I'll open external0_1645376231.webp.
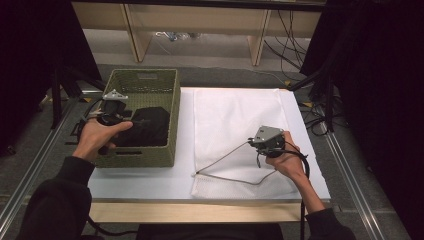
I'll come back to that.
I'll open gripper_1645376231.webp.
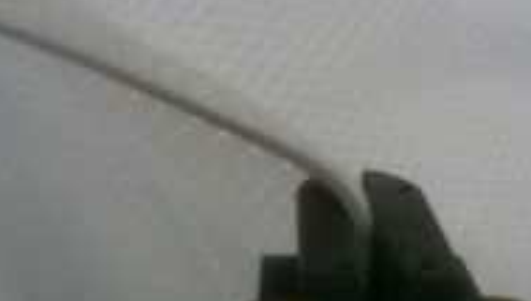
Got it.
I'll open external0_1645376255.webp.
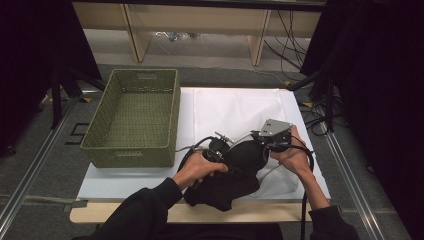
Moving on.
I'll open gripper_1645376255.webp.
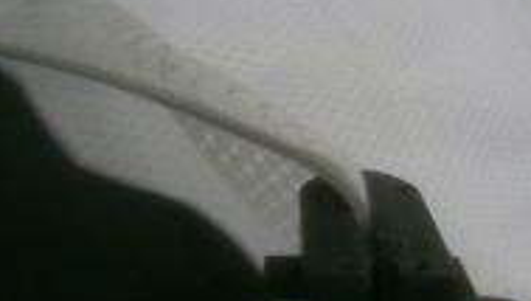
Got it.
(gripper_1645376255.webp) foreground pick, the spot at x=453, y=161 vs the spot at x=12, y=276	spot at x=12, y=276
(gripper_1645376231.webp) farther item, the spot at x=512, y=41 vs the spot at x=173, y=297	spot at x=512, y=41
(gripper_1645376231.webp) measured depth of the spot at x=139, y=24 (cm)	21.1
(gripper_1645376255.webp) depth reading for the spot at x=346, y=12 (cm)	32.6
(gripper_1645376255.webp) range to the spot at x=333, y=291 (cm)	7.8
